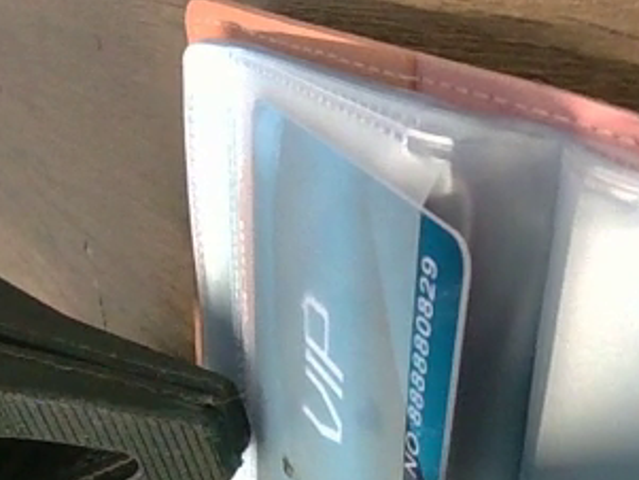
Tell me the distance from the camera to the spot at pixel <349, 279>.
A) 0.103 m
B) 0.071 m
A
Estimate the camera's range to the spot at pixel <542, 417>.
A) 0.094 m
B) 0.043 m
A
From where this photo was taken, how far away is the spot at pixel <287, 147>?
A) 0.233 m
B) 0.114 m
B
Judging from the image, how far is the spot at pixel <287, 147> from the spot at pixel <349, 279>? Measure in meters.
0.022 m
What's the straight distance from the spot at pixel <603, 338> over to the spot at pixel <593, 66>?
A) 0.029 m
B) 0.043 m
A
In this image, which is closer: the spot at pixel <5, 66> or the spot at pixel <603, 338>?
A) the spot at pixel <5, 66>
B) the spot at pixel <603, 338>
B
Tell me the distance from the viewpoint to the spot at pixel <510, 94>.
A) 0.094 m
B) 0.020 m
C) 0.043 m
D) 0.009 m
A
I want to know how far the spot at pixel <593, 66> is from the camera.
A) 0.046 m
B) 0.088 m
B
